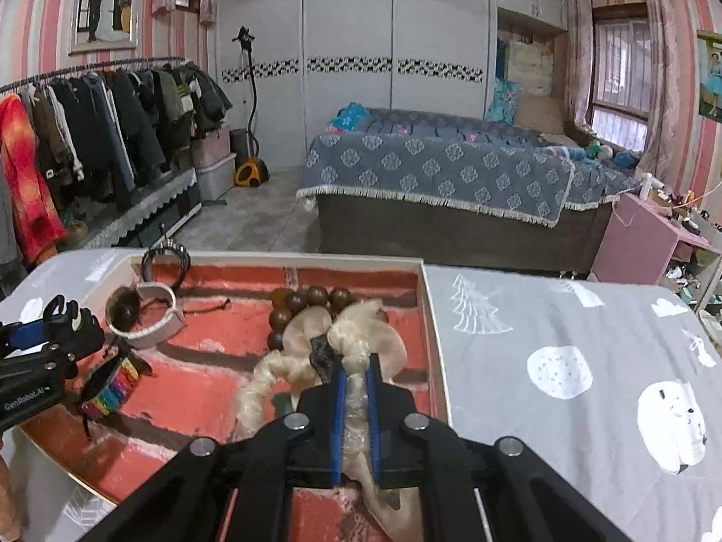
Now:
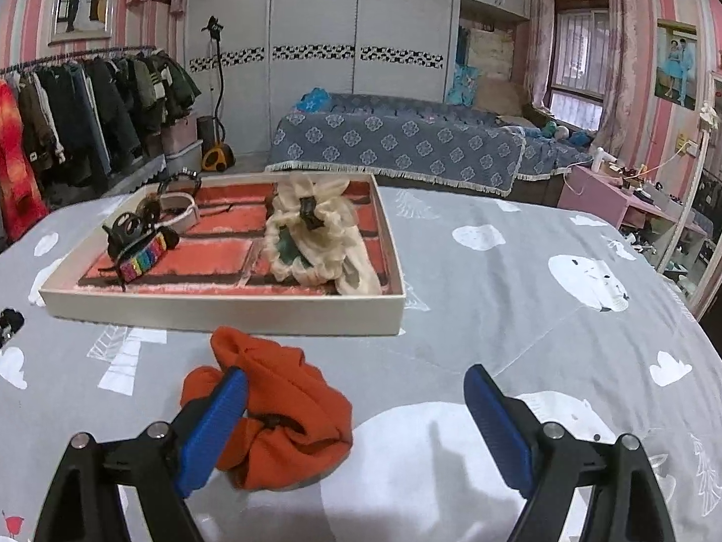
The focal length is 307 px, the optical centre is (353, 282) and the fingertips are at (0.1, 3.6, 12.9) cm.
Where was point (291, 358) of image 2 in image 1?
out of view
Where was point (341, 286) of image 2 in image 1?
[371, 504]
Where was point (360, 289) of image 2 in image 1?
[400, 513]
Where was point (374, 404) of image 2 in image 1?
out of view
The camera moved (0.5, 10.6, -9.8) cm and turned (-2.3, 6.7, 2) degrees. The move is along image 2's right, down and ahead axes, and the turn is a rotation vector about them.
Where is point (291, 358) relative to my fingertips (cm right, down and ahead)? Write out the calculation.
Same point in image 1: out of view, so can't triangulate
Estimated depth: about 13.6 cm
Right of the camera = (x - centre x) * depth / focal length = (291 - 353) * 13.6 / 307 = -2.7 cm
Down from the camera = (y - centre y) * depth / focal length = (358 - 282) * 13.6 / 307 = 3.4 cm
Offset = (right, down, depth) - fingertips = (-2.7, 3.4, 13.6) - (0.1, 3.6, 12.9) = (-2.8, -0.2, 0.7) cm
Would the fingertips close on that exact spot? maybe
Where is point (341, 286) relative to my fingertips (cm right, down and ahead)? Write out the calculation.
Same point in image 1: (371, 504)
Lens distortion: too large to triangulate
Estimated depth: about 23.1 cm
Right of the camera = (x - centre x) * depth / focal length = (341 - 353) * 23.1 / 307 = -0.9 cm
Down from the camera = (y - centre y) * depth / focal length = (286 - 282) * 23.1 / 307 = 0.3 cm
Offset = (right, down, depth) - fingertips = (-0.9, 0.3, 23.1) - (0.1, 3.6, 12.9) = (-1.0, -3.3, 10.2) cm
Would the fingertips close on that exact spot? no
